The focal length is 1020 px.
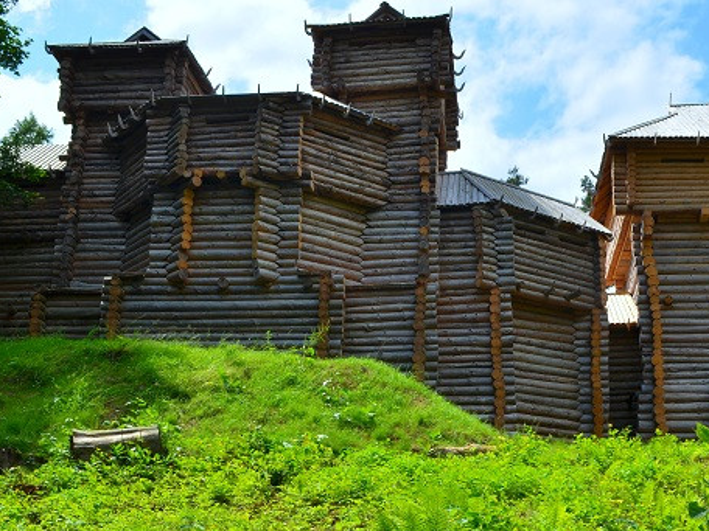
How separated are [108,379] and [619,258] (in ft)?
65.7

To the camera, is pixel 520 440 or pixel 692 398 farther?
pixel 692 398

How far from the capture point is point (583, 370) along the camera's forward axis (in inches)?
1018

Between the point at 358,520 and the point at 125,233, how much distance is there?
1839 cm

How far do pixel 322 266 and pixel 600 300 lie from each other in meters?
7.53

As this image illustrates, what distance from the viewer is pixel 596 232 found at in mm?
26532

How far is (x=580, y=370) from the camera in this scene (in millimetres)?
25863

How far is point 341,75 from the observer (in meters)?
29.0

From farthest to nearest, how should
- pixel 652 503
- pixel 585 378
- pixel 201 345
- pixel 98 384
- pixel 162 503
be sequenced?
pixel 585 378, pixel 201 345, pixel 98 384, pixel 162 503, pixel 652 503

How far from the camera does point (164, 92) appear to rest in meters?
28.5

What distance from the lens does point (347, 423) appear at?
15632mm

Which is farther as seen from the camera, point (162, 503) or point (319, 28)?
point (319, 28)

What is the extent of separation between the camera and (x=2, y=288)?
93.6 feet

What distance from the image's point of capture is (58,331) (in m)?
24.7

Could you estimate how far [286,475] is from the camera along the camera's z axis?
12737 mm

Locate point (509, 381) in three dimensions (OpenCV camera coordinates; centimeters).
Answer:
(366, 274, 2400)

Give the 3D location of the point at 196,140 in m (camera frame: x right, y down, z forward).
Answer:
(-3.75, -2.98, 24.52)

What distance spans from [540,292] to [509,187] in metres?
4.43

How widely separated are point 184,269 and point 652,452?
13409mm

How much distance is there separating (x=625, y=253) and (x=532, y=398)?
9.66 meters

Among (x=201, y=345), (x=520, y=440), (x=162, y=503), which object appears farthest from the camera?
(x=201, y=345)

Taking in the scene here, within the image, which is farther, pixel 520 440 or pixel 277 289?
pixel 277 289

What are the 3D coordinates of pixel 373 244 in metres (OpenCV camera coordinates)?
(0.49, -0.52, 25.30)
